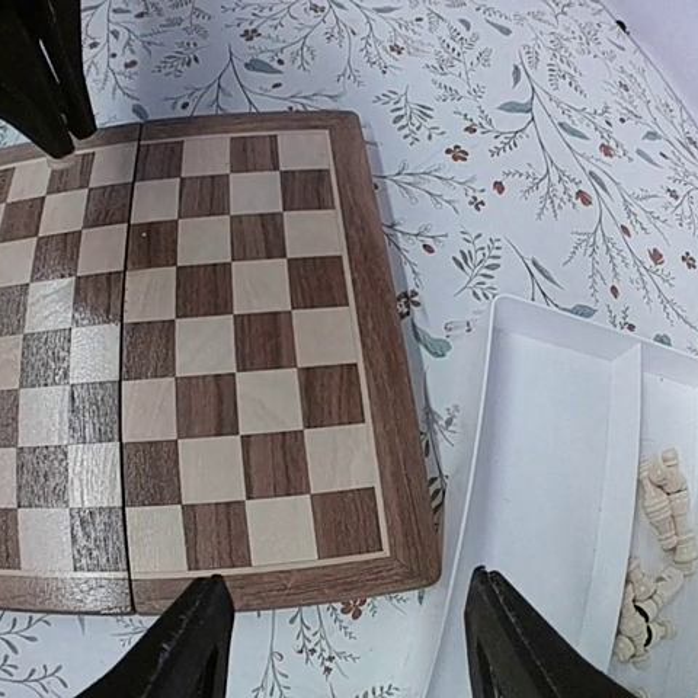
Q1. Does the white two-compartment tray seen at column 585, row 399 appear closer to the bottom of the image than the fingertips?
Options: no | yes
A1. no

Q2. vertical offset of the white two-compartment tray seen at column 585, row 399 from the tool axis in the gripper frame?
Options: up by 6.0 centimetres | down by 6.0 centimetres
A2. down by 6.0 centimetres

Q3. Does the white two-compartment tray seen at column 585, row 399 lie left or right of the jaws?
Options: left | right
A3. right

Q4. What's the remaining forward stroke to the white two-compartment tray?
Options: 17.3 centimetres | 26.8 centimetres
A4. 17.3 centimetres

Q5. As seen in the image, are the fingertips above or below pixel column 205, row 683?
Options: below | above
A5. above

